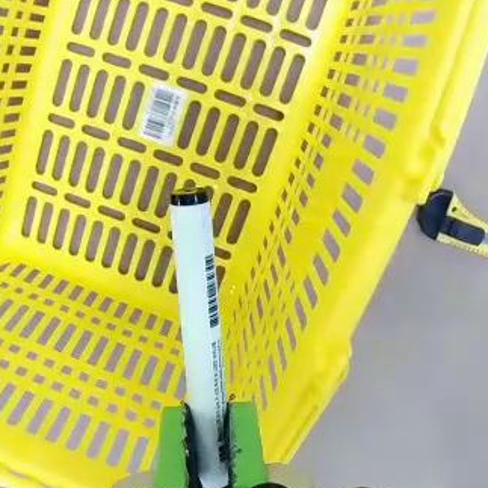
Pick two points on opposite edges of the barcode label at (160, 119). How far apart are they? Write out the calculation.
Real span ≈ 3.8 cm
Edge pixels: (155, 140), (170, 88)
Apparent span = √((170 - 155)² + (140 - 88)²) = 54 px
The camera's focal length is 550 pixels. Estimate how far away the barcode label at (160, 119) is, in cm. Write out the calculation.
Depth = focal length × real span / apparent span = 550 × 3.8 / 54 = 38.7 cm
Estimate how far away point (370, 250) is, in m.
0.20
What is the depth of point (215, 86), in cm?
35.4
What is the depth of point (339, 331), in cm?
21.4
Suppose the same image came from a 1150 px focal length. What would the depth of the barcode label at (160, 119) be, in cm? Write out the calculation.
Depth = focal length × real span / apparent span = 1150 × 3.8 / 54 = 80.9 cm
